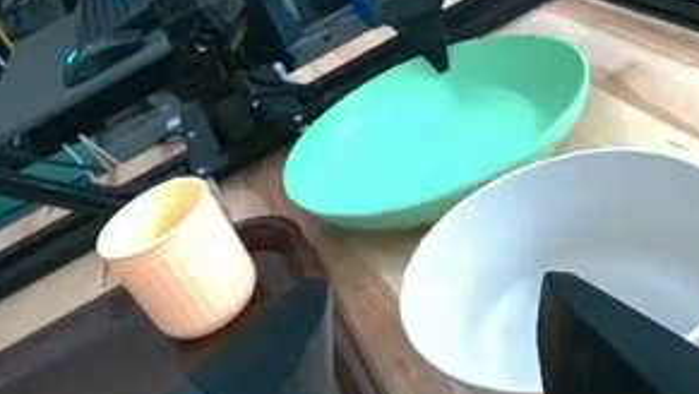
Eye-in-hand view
Going straight from the surface at column 532, row 8 to the surface at column 27, row 279 covers 58.6 cm.
The 3D distance between the surface at column 532, row 190 and the surface at column 544, row 359 comes to 35.9 cm.
The surface at column 625, row 22 and the surface at column 532, row 8 differ in depth, and the closer of them is the surface at column 625, row 22.
The camera is separated from the surface at column 532, row 190 by 44.6 cm.
The range from the camera to the surface at column 544, row 359 is 9.7 cm.
Of the surface at column 42, row 150 and the surface at column 349, row 181, the one in front from the camera's view is the surface at column 349, row 181.
As far as I can tell, the surface at column 27, row 279 is 78.5 cm from the camera.
